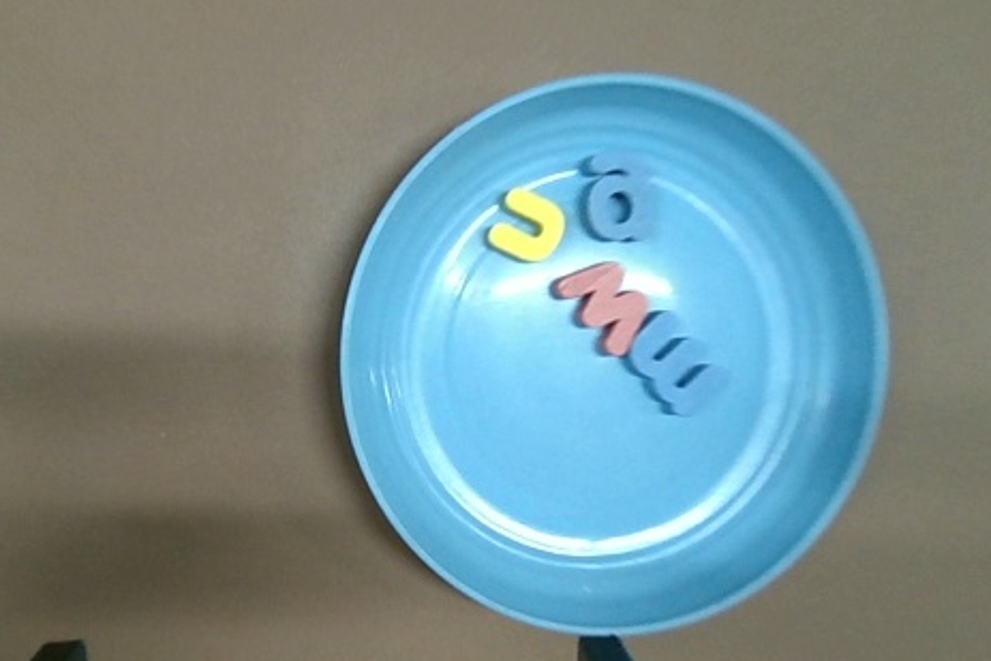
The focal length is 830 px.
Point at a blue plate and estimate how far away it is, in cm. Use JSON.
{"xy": [611, 403], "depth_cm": 31.0}
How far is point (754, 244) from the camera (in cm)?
31.1
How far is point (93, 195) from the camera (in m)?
0.292
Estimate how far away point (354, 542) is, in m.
0.308
